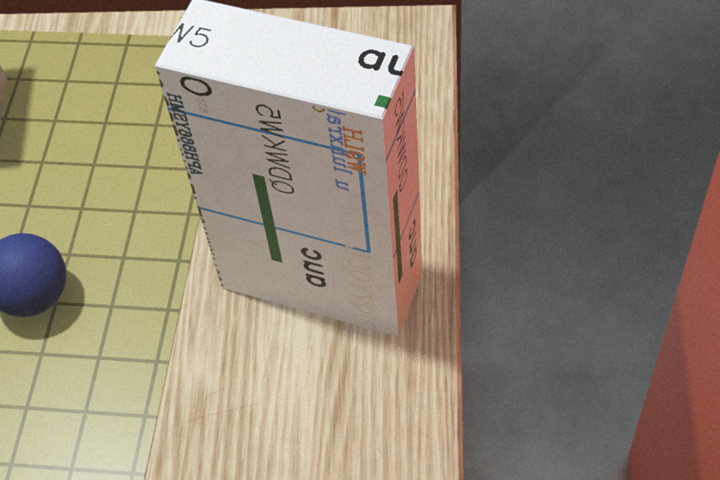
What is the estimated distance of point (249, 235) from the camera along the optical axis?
540 millimetres

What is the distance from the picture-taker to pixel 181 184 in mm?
628

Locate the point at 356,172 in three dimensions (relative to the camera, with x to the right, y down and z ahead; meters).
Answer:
(-0.001, -0.026, 0.471)

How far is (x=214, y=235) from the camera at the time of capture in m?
0.551

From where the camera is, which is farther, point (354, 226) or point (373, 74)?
point (354, 226)

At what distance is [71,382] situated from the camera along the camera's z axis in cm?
56.8

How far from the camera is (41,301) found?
0.568 meters

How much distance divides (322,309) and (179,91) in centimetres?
14.9

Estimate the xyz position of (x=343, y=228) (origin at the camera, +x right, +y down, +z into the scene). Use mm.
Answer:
(-7, -5, 508)

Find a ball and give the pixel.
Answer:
(29, 274)

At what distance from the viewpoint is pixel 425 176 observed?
622mm

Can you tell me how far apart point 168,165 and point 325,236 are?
149 millimetres

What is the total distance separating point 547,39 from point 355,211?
1086mm

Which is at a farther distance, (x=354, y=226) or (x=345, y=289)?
(x=345, y=289)

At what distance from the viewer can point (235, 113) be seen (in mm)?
466

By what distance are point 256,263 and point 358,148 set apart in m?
0.121

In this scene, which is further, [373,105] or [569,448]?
[569,448]

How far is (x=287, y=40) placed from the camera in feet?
1.510
